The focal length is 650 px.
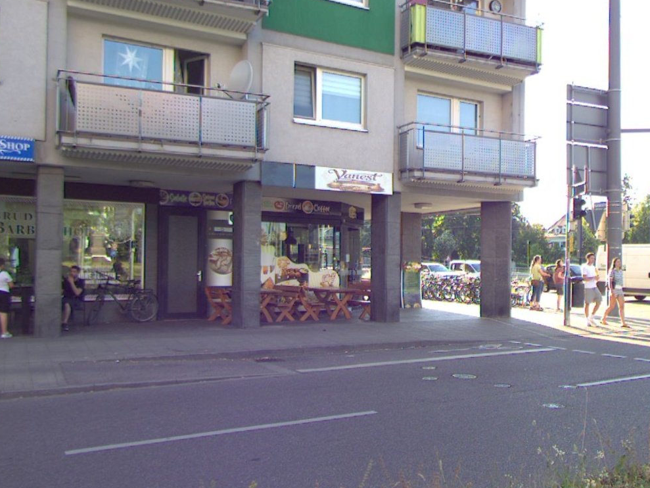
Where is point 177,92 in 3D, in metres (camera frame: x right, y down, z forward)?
(-2.73, -2.75, 12.73)

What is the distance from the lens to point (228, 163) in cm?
1393

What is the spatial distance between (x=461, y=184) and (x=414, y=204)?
4540 mm

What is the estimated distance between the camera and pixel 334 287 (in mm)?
16623

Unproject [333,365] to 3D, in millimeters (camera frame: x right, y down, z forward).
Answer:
(142, 1763, 9823)

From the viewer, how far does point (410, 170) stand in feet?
50.1

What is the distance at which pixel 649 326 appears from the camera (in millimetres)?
14839

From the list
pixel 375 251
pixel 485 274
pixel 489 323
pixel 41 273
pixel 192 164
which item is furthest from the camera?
pixel 485 274

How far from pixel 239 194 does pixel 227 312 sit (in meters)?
2.79

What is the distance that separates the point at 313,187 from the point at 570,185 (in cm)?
659

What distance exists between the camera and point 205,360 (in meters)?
10.4

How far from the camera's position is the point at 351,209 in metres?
19.8

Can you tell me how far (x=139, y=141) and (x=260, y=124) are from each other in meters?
2.35

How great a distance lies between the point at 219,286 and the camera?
15168mm

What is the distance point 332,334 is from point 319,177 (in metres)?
3.83

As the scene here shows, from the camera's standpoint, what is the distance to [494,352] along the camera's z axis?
10.9m

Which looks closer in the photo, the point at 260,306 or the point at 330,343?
the point at 330,343

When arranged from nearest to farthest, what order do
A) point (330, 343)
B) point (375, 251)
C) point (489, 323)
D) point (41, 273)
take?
1. point (330, 343)
2. point (41, 273)
3. point (489, 323)
4. point (375, 251)

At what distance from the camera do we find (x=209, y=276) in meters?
16.8

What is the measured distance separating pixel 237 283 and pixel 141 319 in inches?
106

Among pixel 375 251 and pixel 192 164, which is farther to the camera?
pixel 375 251

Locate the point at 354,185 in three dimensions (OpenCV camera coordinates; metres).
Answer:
(0.72, -1.31, 15.25)

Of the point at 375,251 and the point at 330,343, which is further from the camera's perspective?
the point at 375,251
